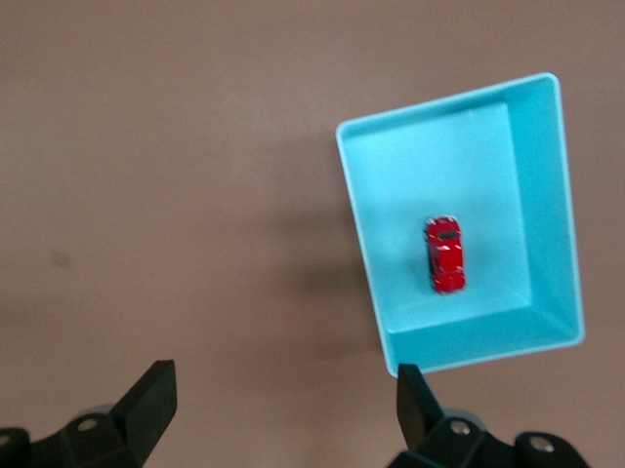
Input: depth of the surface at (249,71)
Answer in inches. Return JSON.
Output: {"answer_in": 20.0}
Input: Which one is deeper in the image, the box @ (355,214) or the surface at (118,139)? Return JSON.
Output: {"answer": "surface at (118,139)"}
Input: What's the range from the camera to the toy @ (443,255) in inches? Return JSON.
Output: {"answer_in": 19.9}
